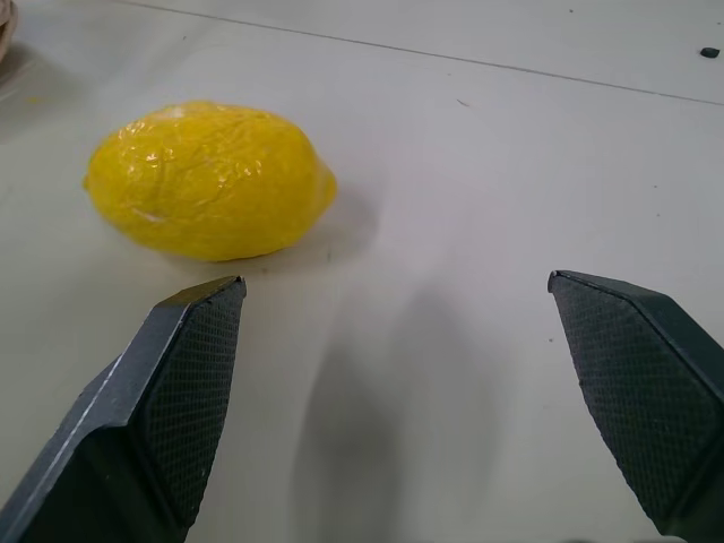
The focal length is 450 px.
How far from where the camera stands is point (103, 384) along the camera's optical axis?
0.061 meters

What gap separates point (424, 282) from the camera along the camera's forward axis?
0.515 feet

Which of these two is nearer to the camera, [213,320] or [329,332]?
[213,320]

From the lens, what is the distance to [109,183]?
133 mm

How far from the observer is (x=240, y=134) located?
0.135 m

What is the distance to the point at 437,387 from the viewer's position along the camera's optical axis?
0.132m

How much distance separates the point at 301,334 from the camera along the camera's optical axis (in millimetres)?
141

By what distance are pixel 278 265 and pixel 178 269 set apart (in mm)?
35

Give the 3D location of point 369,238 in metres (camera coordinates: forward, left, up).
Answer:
(0.169, -0.005, 0.012)

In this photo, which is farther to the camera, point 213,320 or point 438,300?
point 438,300

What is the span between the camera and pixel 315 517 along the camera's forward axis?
0.356 feet

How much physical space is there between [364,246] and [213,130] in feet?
0.215

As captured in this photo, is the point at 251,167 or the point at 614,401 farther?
the point at 251,167

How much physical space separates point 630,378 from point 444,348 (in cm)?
7.0

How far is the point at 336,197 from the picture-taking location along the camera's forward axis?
18.2cm

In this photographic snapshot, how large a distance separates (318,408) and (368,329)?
1.19 inches

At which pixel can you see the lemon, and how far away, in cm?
(212,180), 13.0 cm

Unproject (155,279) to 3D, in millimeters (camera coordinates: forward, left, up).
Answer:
(152, 68, -3)
